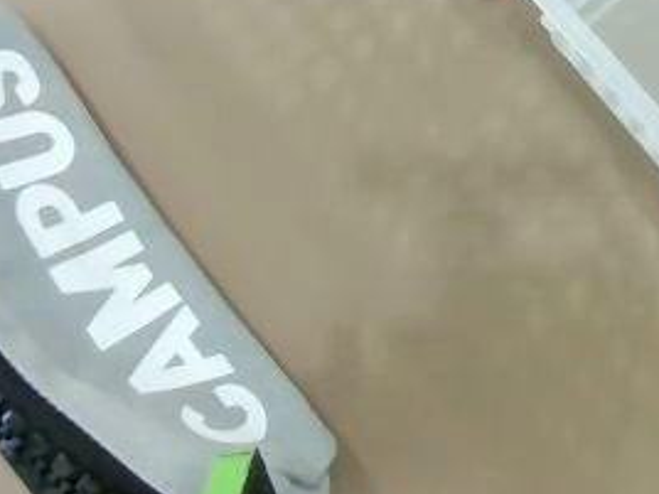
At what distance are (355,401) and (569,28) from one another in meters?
0.143

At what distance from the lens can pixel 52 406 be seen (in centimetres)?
20.9

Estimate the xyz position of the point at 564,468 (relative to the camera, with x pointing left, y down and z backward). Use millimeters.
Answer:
(-75, 73, -279)

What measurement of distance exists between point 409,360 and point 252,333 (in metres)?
0.053

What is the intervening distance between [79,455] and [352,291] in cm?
11.2

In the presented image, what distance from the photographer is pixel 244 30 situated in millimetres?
296

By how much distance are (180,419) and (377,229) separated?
89 millimetres

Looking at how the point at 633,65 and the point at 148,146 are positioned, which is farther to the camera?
the point at 148,146

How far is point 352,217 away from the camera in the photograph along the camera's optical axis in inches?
11.42

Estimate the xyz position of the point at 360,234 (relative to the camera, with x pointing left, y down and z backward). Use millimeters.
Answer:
(-10, -4, -290)

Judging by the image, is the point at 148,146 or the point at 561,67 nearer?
the point at 561,67

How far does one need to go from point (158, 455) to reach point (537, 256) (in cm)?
13.4

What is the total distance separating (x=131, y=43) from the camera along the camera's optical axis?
30.3 centimetres

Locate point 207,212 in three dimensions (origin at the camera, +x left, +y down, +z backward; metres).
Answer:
(0.041, -0.011, -0.298)

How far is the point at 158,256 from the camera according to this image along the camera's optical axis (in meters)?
0.284

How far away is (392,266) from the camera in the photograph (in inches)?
11.33

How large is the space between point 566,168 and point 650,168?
27 millimetres

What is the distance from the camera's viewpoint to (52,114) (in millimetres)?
283

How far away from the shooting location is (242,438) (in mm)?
255

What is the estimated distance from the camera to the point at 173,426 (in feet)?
0.788
